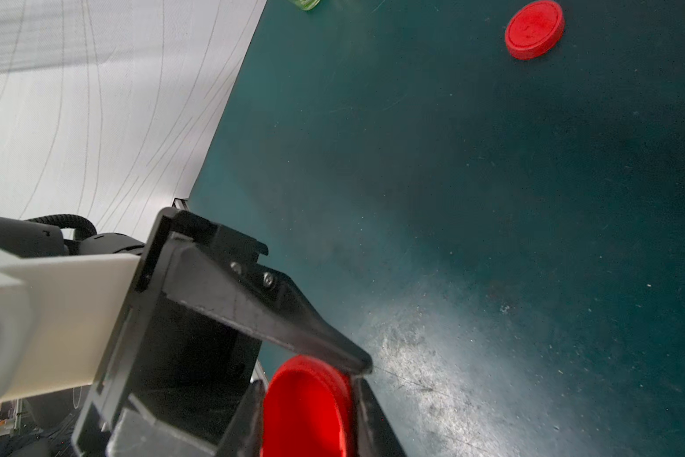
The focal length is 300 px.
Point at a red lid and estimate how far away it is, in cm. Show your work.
Position in the image: (537, 26)
Endpoints: (517, 12), (552, 47)
Size in the image = √((552 - 517)² + (47 - 12)²) = 49 px
Physical size ≈ 3.6 cm
Depth = focal length × physical size / size in the image = 300 × 3.6 / 49 = 22.0 cm
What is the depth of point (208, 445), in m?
0.098
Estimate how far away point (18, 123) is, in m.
0.434
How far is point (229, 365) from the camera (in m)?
0.142
